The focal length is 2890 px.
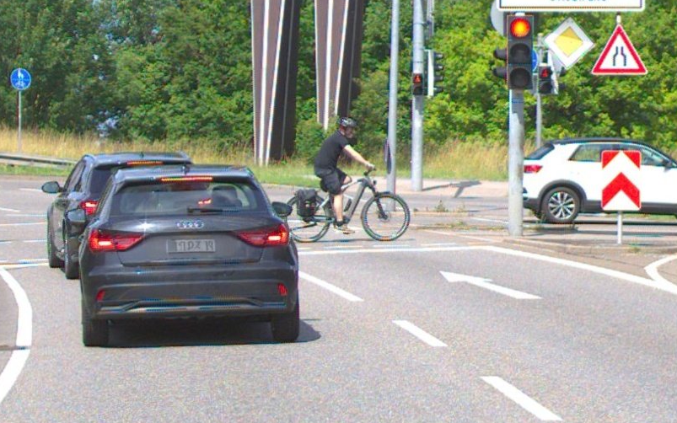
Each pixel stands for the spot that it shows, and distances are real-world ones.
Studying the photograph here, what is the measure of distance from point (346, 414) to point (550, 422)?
123cm

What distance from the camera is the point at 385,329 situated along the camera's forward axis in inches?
933

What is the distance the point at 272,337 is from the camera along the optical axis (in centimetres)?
2304

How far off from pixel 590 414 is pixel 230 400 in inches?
95.0

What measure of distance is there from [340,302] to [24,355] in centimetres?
622

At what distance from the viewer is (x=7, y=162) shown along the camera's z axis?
241ft

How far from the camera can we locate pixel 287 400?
17.5 metres

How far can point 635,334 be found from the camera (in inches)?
911

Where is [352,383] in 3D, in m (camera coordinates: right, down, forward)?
(0.09, 1.11, 18.76)

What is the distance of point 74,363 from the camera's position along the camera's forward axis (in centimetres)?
2071

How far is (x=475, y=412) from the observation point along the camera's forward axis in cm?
1669

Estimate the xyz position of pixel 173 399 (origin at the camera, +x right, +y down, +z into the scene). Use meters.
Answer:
(-1.01, 1.15, 17.78)

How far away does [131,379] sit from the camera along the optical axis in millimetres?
19195

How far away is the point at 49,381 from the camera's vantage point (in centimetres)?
1911

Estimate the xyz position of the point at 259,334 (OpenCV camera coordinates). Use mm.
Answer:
(-641, 986, 23450)
